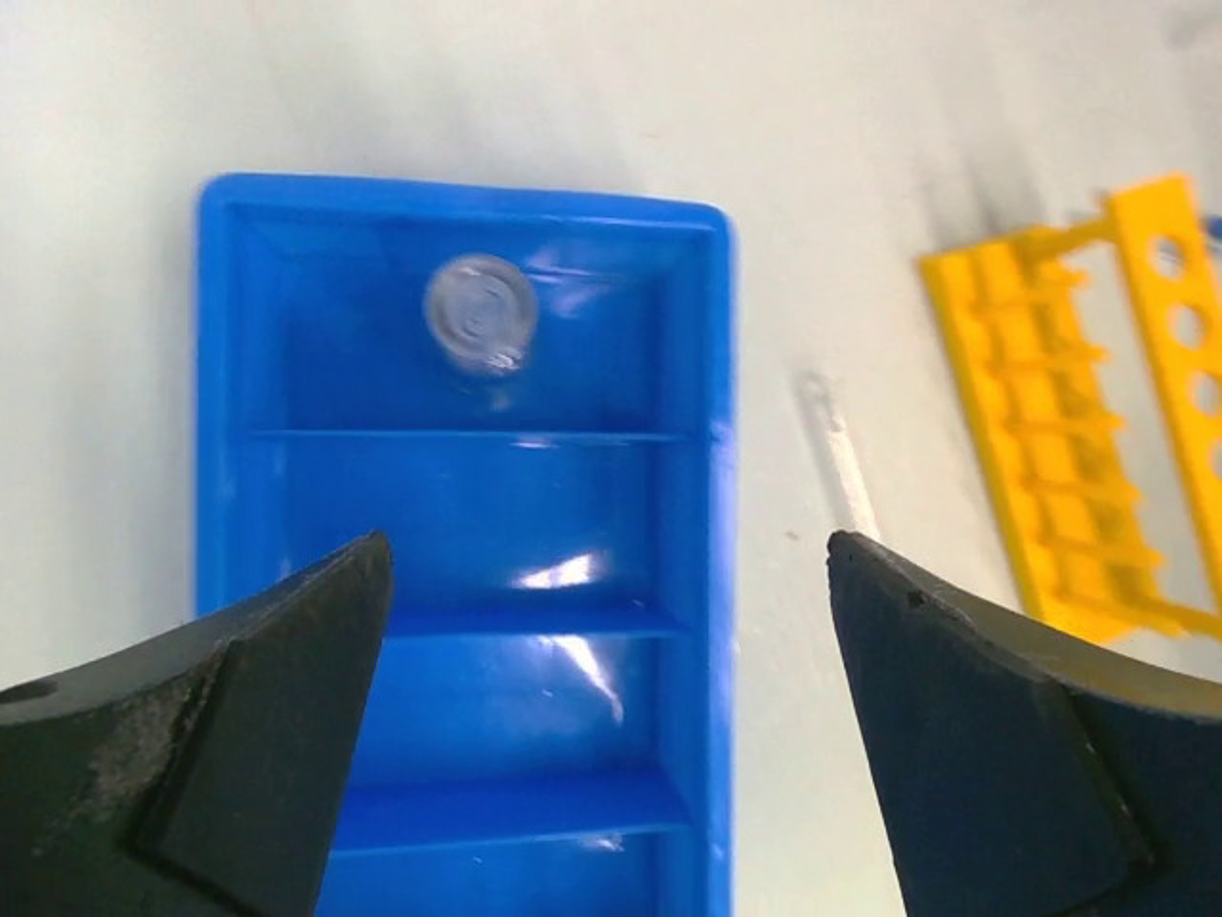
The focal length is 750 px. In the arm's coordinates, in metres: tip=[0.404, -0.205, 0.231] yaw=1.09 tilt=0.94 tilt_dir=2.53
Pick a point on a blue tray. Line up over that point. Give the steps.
Blue tray: pixel (541, 765)
Spot straight below the gripper: (536, 522)
Error right in the picture ≈ 0.002 m
Error up in the picture ≈ -0.118 m
Picture right, in the arm's axes = (cos(yaw), sin(yaw)) = (cos(1.09), sin(1.09)) = (0.462, 0.887)
Picture up, in the arm's axes = (-sin(yaw), cos(yaw)) = (-0.887, 0.462)
Move = error right * picture right + error up * picture up = 0.002 * (0.462, 0.887) + (-0.118) * (-0.887, 0.462) = (0.106, -0.053) m
Goal = tip + move = (0.404, -0.205) + (0.106, -0.053) = (0.510, -0.258) m
Length of the move = sqrt(0.106^2 + (-0.053)^2) = 0.119 m
Lined up to begin with (within 0.02 m)? 0.119 >= 0.02, so no
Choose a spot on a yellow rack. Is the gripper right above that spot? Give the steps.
Yellow rack: pixel (1041, 421)
Spot straight below the gripper: (536, 522)
Error right in the picture ≈ 0.262 m
Error up in the picture ≈ 0.050 m
Picture right, in the arm's axes = (cos(yaw), sin(yaw)) = (cos(1.09), sin(1.09)) = (0.462, 0.887)
Picture up, in the arm's axes = (-sin(yaw), cos(yaw)) = (-0.887, 0.462)
Move = error right * picture right + error up * picture up = 0.262 * (0.462, 0.887) + 0.050 * (-0.887, 0.462) = (0.077, 0.255) m
Goal = tip + move = (0.404, -0.205) + (0.077, 0.255) = (0.481, 0.050) m
Length of the move = sqrt(0.077^2 + 0.255^2) = 0.266 m
Lined up (within 0.02 m)? 0.266 >= 0.02, so no
